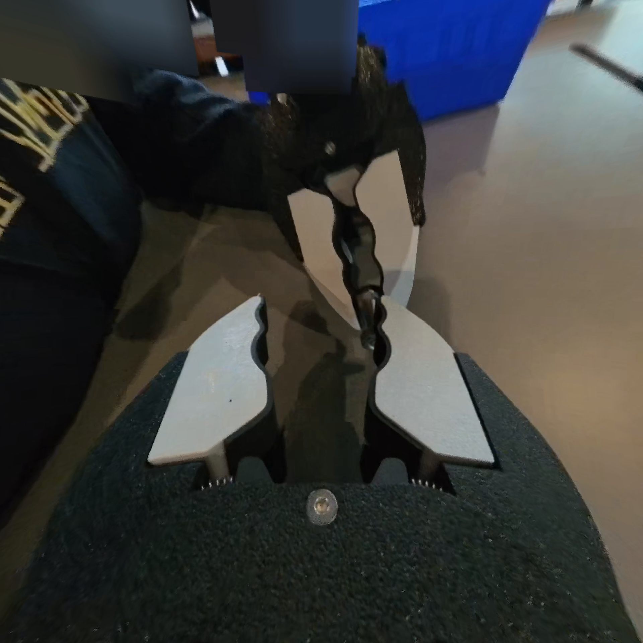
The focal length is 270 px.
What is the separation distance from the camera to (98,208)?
0.622 ft

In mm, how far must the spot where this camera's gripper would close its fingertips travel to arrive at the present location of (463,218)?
163

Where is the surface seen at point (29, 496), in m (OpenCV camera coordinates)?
(-0.164, 0.099, 0.152)

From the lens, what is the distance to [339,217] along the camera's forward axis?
0.533ft

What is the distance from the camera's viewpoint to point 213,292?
0.217 meters

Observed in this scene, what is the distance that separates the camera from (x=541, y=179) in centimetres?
23.8

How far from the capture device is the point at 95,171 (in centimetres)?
19.4

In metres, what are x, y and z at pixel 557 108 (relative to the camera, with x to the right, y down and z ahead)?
(0.256, -0.232, 0.294)

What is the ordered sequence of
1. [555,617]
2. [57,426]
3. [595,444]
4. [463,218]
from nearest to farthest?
[555,617] → [595,444] → [57,426] → [463,218]

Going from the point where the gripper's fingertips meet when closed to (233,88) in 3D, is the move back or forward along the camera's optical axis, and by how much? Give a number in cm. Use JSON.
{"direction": "forward", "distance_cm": 30.9}

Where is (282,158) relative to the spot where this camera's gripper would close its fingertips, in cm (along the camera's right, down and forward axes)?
(-2.3, -8.6, 1.7)

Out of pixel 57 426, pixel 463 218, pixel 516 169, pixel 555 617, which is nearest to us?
pixel 555 617

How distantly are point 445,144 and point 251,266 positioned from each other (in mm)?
244

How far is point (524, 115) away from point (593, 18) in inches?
12.86

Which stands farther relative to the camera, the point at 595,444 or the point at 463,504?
the point at 595,444

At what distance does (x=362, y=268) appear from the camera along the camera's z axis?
21.0cm

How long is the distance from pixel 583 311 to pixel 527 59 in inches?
16.55

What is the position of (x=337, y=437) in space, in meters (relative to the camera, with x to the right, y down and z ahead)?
(0.009, 0.064, 0.148)

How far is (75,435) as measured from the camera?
0.552 feet

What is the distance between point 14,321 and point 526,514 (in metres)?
0.212

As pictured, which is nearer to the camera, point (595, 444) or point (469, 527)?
point (469, 527)

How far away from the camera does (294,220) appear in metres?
0.166

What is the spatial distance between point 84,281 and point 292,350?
14.0 cm

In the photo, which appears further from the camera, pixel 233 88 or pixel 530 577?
pixel 233 88

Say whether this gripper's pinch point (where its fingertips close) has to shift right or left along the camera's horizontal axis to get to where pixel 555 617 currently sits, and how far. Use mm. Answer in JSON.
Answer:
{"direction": "right", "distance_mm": 32}

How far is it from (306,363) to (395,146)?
0.438 feet

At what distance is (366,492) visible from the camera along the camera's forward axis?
50 mm
